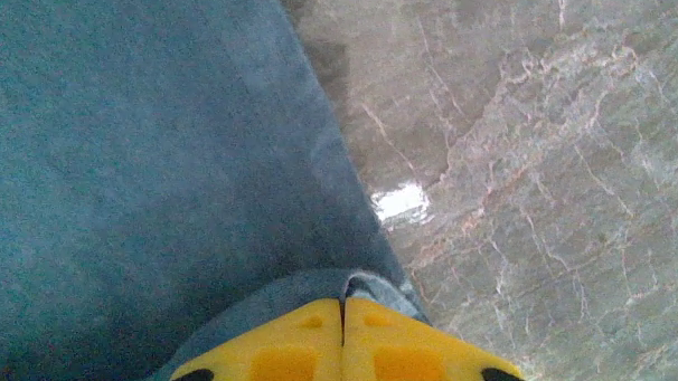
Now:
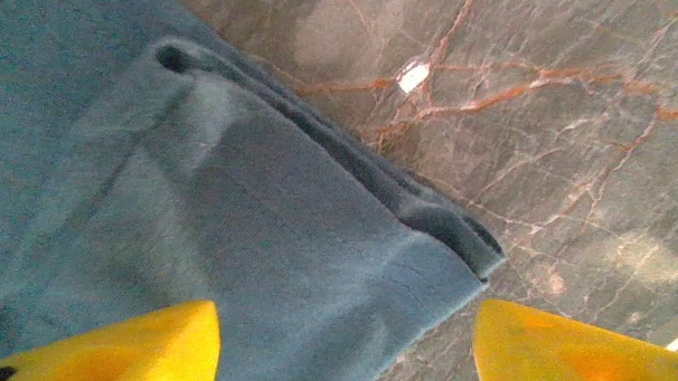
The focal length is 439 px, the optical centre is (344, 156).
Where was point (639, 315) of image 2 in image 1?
out of view
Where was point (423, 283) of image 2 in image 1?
out of view
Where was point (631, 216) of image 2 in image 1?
out of view
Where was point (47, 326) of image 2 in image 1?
out of view
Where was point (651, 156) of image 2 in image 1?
out of view
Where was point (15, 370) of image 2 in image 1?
on the gripper
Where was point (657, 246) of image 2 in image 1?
out of view
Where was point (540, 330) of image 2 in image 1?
on the gripper
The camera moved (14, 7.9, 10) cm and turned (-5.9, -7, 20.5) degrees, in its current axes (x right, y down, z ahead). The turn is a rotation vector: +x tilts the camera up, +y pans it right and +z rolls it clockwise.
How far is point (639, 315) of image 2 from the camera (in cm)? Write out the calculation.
Match in image 1: out of view, so can't triangulate
Depth ≈ 15.0 cm
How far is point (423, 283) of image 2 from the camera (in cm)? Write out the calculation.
Match in image 1: out of view, so can't triangulate
Depth ≈ 11.0 cm
